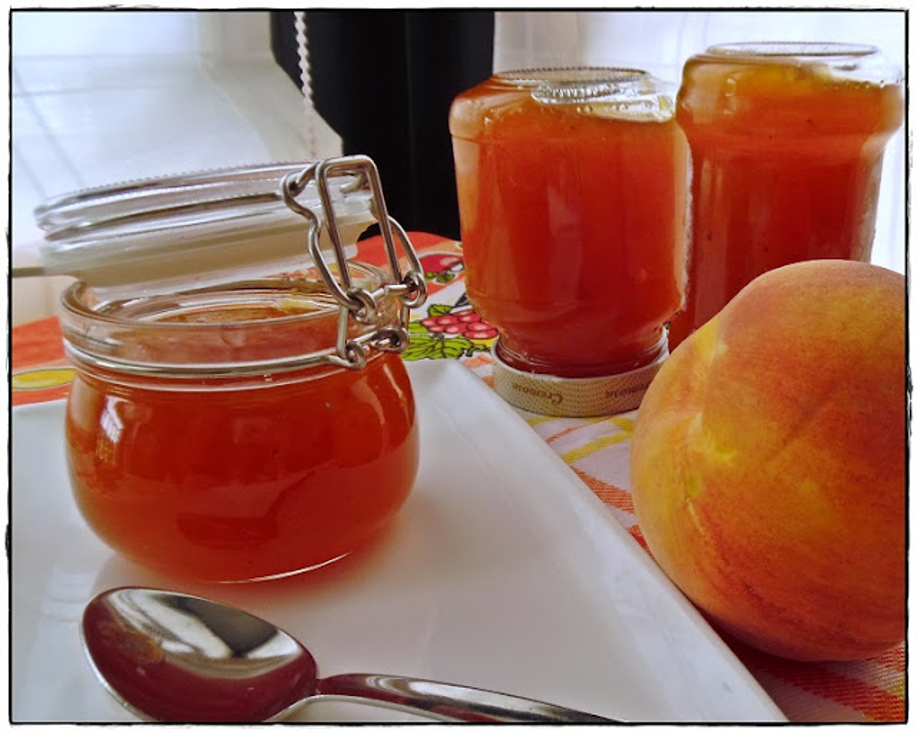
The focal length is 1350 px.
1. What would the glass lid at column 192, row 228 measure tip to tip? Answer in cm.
7.3 cm
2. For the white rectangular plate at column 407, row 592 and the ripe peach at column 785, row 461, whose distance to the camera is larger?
the white rectangular plate
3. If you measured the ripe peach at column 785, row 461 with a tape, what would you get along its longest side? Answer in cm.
7.5 cm
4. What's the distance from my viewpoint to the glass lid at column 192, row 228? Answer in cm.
29.5 cm
